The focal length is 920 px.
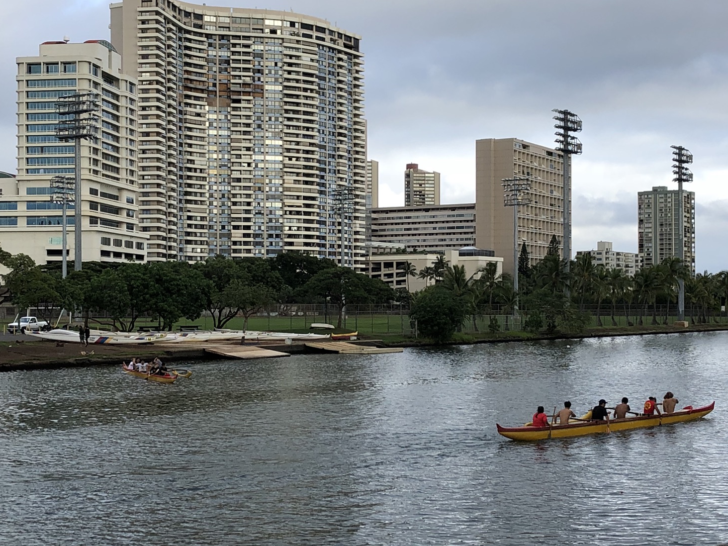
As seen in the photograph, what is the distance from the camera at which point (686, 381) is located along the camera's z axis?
66573 mm

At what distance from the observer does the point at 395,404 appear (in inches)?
1965

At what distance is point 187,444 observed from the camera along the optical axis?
36280 millimetres

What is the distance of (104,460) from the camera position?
32903 mm

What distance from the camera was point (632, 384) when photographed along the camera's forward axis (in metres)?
62.8

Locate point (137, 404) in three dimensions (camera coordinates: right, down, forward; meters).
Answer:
(-12.29, 7.13, 50.03)

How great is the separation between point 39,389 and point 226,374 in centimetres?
1561

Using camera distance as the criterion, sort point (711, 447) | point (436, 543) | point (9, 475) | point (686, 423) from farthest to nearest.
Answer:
point (686, 423)
point (711, 447)
point (9, 475)
point (436, 543)

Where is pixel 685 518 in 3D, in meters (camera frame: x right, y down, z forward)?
(8.40, 6.41, 23.79)

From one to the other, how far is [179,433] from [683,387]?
123ft

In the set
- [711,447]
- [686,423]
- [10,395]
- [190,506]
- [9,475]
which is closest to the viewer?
[190,506]

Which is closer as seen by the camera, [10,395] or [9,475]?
[9,475]

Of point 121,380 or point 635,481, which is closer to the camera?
point 635,481

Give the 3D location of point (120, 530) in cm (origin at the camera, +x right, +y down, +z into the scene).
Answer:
(-608, 643, 2290)

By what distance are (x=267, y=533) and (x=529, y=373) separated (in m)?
50.6

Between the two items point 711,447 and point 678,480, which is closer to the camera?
point 678,480

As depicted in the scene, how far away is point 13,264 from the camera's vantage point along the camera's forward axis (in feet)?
259

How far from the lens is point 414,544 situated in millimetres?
21292

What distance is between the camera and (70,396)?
53465 millimetres

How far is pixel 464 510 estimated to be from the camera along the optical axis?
24.8 meters

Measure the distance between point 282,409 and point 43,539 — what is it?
25.6 meters

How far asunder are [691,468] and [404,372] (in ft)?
131

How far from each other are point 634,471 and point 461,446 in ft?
23.5
